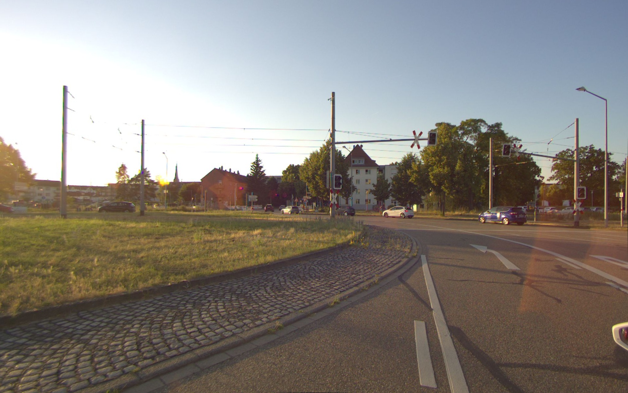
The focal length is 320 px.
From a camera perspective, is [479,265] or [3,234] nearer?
[479,265]

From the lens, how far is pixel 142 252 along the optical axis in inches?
279

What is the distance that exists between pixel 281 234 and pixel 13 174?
66901mm

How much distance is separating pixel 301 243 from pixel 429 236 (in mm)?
6715

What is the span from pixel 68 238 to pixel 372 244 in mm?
8272

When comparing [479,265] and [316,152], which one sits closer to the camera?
[479,265]

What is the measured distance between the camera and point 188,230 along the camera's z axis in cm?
1191

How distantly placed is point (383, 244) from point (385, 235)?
2.72m

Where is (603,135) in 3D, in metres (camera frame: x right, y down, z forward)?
(22.25, -4.67, 24.91)

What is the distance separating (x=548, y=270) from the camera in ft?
23.1

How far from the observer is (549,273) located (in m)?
6.74

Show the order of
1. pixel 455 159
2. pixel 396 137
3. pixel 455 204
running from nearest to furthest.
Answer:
pixel 396 137 < pixel 455 159 < pixel 455 204

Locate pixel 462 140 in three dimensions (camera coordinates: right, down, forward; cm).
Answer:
(2148, -832, 4740)

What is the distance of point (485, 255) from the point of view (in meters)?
8.96

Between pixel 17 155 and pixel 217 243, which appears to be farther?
pixel 17 155

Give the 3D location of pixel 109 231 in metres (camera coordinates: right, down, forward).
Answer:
(-6.93, 1.04, 10.78)

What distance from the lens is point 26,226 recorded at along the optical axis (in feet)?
35.7

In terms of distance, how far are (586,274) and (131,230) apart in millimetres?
12642

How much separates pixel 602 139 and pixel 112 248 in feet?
107

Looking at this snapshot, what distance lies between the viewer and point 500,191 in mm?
52304

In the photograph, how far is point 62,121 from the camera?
21334 mm

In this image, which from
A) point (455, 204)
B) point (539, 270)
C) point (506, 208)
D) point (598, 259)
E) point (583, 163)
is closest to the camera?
point (539, 270)

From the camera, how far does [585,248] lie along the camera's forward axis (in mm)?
10724
